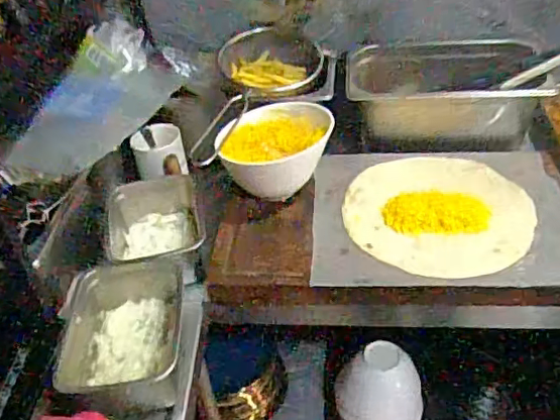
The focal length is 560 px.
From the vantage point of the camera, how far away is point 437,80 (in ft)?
3.269

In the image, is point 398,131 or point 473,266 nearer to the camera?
point 473,266

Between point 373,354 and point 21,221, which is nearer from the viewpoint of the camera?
point 21,221

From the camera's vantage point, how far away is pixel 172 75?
3.269 feet

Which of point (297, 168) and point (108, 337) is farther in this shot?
point (297, 168)

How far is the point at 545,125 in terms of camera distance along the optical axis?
3.163 ft

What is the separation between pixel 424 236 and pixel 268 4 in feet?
1.686

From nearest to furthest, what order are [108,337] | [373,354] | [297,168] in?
[108,337] < [297,168] < [373,354]

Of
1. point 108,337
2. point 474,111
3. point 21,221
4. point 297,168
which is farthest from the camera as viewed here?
point 474,111

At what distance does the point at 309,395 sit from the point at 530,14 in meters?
0.878

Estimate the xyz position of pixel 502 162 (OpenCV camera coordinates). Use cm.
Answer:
(35.6, -7.7, 88.9)

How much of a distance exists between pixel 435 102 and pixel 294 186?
0.982 feet

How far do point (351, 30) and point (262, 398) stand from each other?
2.511ft

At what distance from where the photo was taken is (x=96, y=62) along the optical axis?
98.0cm

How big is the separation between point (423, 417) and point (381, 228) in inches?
23.39

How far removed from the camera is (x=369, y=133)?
974 millimetres

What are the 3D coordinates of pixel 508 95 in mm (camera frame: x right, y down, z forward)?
(374, -188, 914)

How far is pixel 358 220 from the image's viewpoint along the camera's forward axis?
808 millimetres

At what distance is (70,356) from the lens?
25.06 inches

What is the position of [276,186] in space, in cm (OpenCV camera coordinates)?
(-0.4, -3.6, 85.7)

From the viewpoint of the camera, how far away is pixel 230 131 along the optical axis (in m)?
0.858

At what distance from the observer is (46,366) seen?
61.3cm

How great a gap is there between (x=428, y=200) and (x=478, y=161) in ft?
0.441
